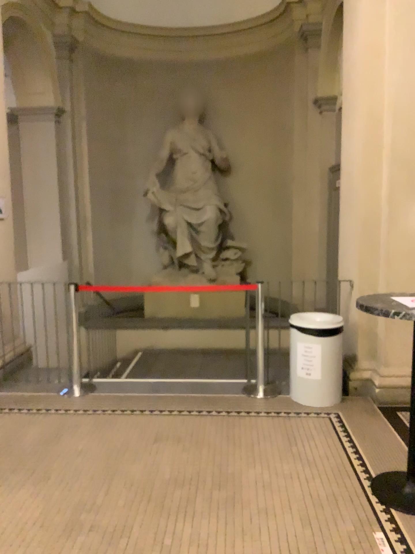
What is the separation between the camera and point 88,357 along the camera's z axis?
489cm

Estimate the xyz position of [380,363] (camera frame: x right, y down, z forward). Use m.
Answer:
(1.51, 0.80, 4.03)

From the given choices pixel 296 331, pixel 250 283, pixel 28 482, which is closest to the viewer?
pixel 28 482

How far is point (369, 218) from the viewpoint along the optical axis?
4039mm

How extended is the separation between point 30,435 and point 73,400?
64 centimetres

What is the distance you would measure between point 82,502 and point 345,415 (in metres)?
2.11

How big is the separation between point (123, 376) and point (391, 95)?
3.46 meters

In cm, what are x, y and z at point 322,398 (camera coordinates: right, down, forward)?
(96, 106, 387)

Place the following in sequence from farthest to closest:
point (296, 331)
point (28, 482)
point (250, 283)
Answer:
point (250, 283) → point (296, 331) → point (28, 482)

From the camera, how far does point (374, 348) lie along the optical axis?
4.10 meters

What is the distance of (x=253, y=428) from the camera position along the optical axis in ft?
11.5

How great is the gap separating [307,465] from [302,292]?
71.3 inches

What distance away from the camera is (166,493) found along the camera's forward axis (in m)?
2.68

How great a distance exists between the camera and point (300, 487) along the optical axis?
8.96ft

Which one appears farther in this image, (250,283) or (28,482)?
(250,283)

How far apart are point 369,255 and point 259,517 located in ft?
8.06

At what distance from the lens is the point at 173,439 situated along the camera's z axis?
10.9ft

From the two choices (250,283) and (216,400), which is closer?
(216,400)

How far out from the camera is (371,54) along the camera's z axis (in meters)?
3.88

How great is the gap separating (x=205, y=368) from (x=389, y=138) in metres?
2.73

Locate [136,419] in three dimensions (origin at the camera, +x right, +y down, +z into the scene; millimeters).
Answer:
(-556, 1174, 3670)

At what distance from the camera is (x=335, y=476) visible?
9.30 feet
